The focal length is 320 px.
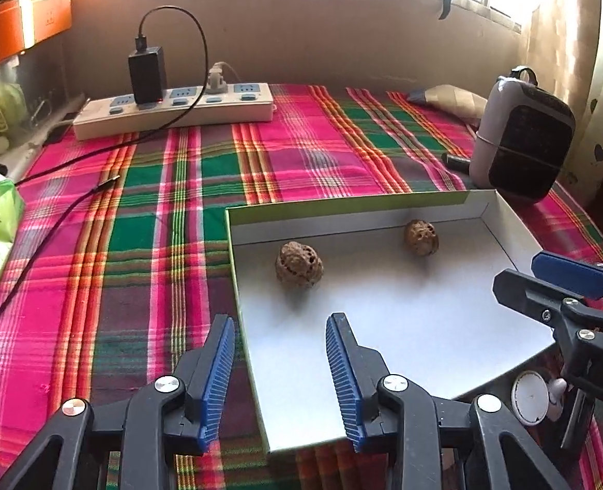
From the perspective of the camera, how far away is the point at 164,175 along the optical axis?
272 mm

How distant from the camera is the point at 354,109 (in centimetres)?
42.1

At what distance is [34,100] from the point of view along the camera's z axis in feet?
1.028

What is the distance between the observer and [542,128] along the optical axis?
0.788ft

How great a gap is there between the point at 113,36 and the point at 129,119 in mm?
232

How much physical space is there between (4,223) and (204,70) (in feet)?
1.342

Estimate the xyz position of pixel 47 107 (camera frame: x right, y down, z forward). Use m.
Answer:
(-0.397, -0.220, 0.351)

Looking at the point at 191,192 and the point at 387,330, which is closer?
the point at 387,330

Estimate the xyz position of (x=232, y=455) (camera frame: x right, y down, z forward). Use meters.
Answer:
(-0.032, 0.105, 0.131)

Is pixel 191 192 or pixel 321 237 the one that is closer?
pixel 321 237

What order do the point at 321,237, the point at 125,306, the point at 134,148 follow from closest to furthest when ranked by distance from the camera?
the point at 125,306 < the point at 321,237 < the point at 134,148

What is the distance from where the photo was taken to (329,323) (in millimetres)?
113

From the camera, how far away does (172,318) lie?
18.0cm

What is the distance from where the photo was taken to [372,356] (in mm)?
93

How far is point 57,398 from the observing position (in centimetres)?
12.9

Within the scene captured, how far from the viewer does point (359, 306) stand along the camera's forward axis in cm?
19.9

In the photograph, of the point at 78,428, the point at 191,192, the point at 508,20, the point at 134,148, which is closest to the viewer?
the point at 78,428

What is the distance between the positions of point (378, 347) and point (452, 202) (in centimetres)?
14.4

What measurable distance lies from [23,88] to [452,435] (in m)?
0.547

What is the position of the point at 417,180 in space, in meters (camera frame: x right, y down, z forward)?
(0.120, -0.065, 0.309)

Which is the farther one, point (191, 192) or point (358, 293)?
point (191, 192)

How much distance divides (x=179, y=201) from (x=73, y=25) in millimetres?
434

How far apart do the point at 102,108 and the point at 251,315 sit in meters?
0.337
